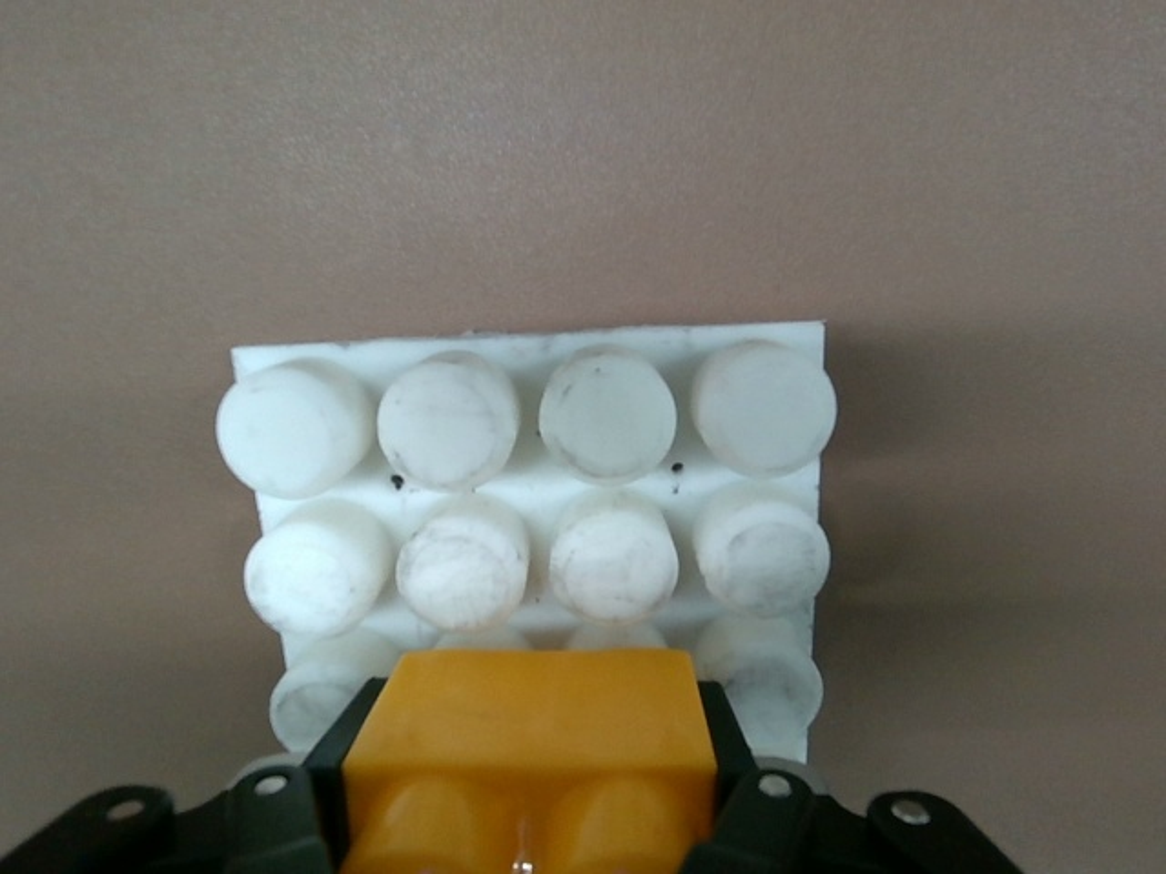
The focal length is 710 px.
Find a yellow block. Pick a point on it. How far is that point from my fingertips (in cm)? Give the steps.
Where the fingertips would meet: pixel (544, 711), depth ≈ 16.4 cm
Yellow block: pixel (507, 763), depth ≈ 10.8 cm
Ahead = object depth - fingertip depth = 10.8 - 16.4 = -5.6 cm
Right of the fingertips ≈ -0.2 cm
Down from the fingertips ≈ -1.3 cm
Distance = sqrt(ahead^2 + right^2 + down^2) = sqrt((-5.6)^2 + (-0.2)^2 + (-1.3)^2) = 5.8 cm
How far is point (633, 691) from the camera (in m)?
0.126
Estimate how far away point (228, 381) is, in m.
0.156
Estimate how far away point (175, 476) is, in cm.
16.2
